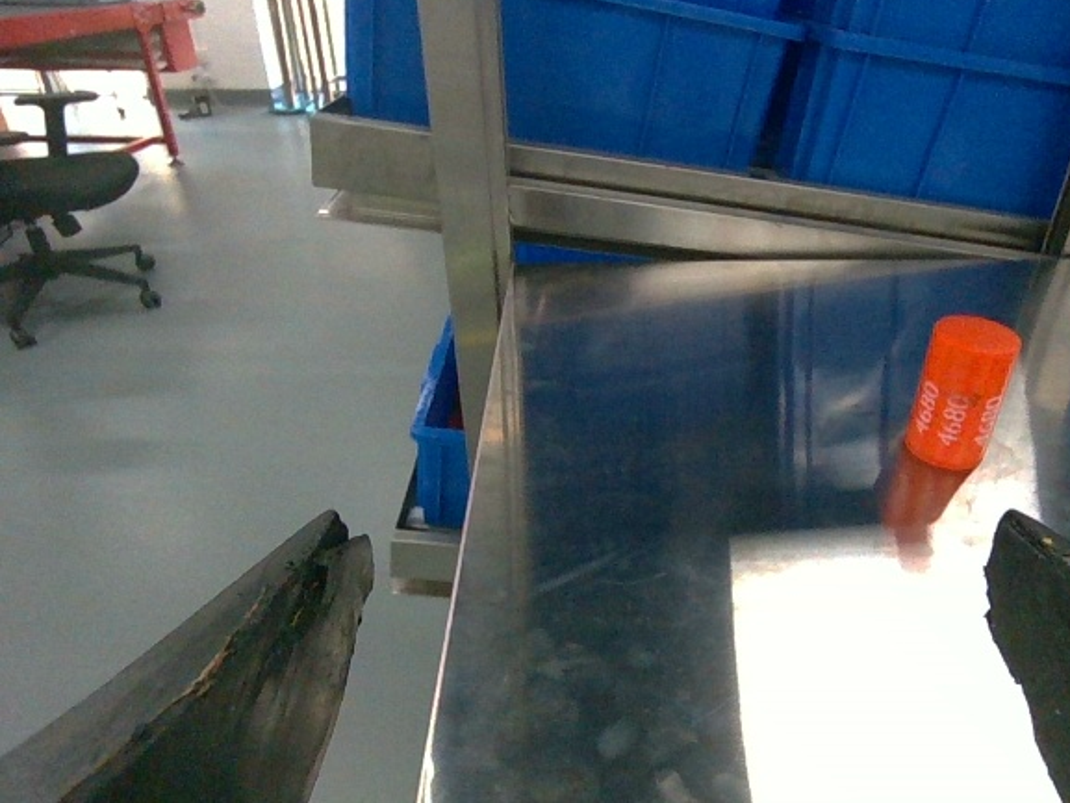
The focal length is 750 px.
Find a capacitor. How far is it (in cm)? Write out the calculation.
Pixel: (963, 392)
Edge pixels: (938, 467), (982, 318)
Size in the image = sqrt((982 - 938)^2 + (467 - 318)^2) = 155 px
Real size: about 9.4 cm
Distance from the camera = focal length * real size / size in the image = 750 * 9.4 / 155 = 45.5 cm
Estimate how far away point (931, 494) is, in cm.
43.4
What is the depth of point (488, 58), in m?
0.634
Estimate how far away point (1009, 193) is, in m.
0.812
